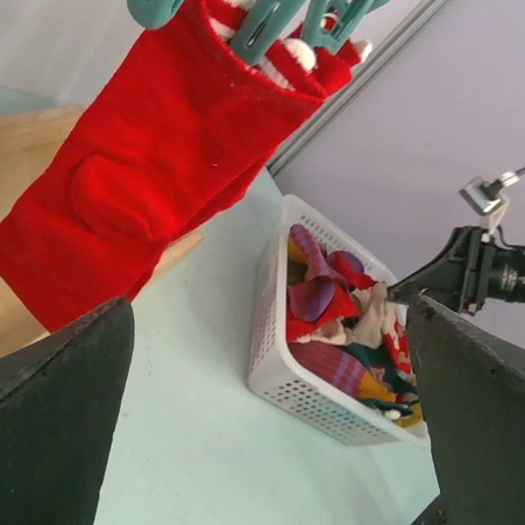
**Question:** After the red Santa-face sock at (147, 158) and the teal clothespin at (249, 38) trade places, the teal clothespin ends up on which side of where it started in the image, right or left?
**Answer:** Left.

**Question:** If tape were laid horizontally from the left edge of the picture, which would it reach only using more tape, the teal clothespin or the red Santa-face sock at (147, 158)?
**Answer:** The teal clothespin.

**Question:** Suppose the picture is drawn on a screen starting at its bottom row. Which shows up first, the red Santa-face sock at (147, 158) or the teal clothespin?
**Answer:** The red Santa-face sock.

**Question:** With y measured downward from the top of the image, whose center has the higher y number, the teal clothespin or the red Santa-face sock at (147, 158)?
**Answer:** The red Santa-face sock.

